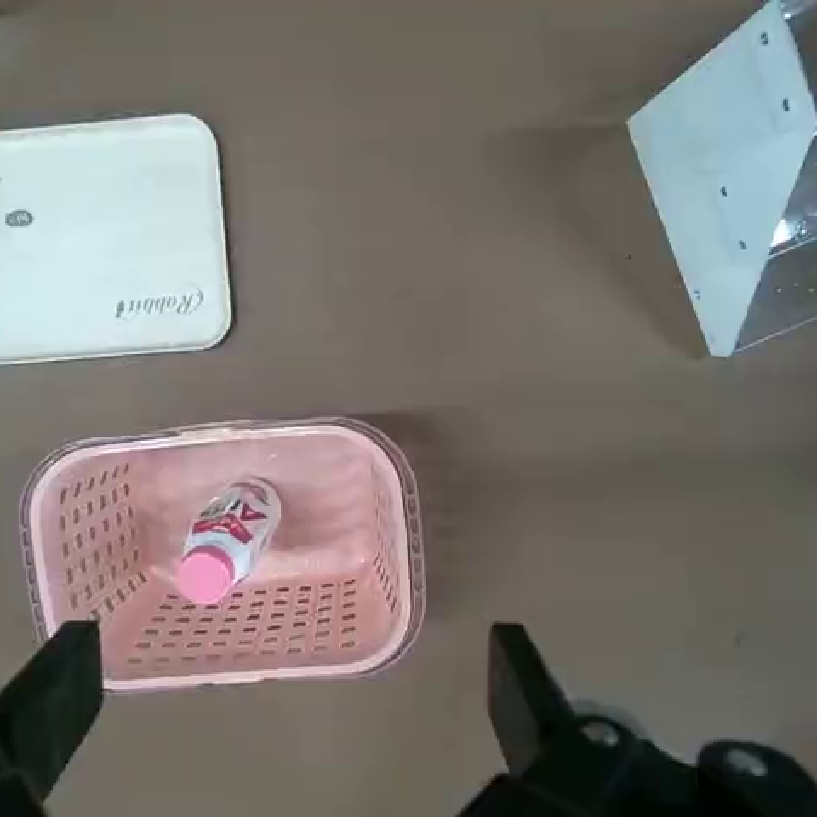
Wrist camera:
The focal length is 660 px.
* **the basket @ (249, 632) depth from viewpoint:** 0.57 metres.
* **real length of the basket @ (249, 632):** 0.30 metres.
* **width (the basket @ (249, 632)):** 0.20 metres.
